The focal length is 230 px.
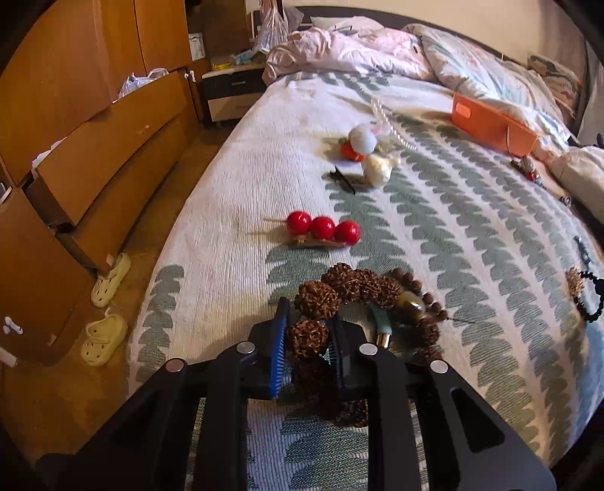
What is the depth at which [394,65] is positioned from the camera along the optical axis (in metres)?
0.675

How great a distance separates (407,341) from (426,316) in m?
0.022

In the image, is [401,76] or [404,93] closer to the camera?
[404,93]

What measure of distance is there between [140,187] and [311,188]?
0.850 metres

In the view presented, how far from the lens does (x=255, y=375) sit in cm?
6.6

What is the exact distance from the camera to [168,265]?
7.69 inches

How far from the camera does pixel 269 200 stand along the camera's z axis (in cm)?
21.4

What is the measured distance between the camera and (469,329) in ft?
0.420

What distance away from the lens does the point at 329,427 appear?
0.092 m

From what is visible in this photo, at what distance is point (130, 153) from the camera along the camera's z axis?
597mm

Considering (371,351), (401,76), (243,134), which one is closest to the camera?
(371,351)

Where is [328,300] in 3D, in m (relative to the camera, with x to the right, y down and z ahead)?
(0.011, 0.025, 0.103)

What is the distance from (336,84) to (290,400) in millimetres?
736

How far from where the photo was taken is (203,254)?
0.189 m

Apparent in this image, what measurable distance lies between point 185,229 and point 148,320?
0.102 m

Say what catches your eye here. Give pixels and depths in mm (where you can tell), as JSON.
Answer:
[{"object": "red three-ball clip", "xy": [323, 228], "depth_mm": 163}, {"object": "crumpled quilt", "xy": [378, 49]}, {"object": "wooden dresser", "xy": [94, 132]}, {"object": "pearl string", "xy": [388, 120]}, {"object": "brown knobbly-bead bracelet", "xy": [341, 287]}]

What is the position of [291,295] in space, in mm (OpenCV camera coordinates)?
(-8, 32, 152)

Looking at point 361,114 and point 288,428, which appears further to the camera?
point 361,114
